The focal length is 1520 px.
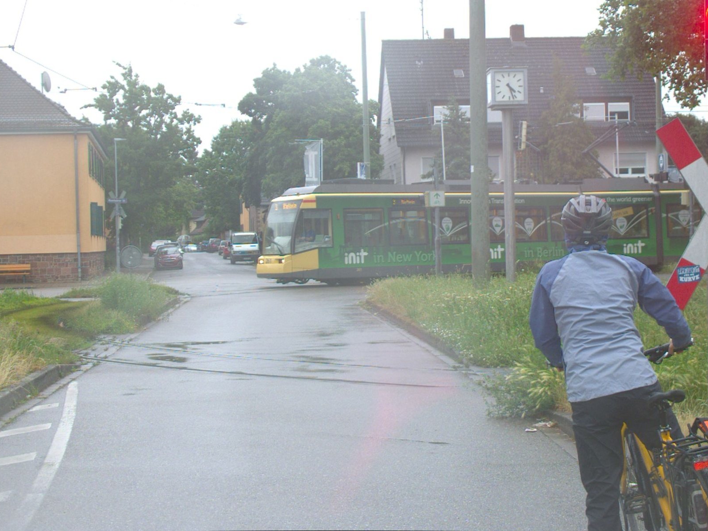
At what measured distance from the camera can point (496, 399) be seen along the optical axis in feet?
40.4

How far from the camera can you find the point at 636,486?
21.6 ft

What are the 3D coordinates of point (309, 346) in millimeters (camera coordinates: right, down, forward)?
(-619, 1110, 20897)

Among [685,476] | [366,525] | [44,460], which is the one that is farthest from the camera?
[44,460]

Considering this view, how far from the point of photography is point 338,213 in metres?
49.1

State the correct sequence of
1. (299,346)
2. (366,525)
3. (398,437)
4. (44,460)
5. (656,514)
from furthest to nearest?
(299,346)
(398,437)
(44,460)
(366,525)
(656,514)

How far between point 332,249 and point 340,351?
95.3ft

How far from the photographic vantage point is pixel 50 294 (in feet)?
125

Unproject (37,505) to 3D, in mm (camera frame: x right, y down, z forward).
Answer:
(-1812, 1364, 8649)

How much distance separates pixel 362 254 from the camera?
161 ft

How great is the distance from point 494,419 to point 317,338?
36.2 ft

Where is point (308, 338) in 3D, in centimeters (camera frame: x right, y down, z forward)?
(-69, 110, 2295)

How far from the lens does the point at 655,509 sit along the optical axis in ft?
20.1

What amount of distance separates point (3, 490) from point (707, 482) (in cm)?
502

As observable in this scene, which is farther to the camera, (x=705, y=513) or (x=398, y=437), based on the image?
(x=398, y=437)

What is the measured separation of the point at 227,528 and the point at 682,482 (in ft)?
9.63

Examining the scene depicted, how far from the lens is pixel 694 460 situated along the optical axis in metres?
5.81

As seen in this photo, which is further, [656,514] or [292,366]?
[292,366]

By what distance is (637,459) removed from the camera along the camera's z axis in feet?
19.3

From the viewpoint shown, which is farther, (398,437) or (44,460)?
(398,437)

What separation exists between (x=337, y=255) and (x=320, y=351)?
95.8 feet

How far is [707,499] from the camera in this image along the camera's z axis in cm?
575

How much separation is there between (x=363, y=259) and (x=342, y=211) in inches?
66.4
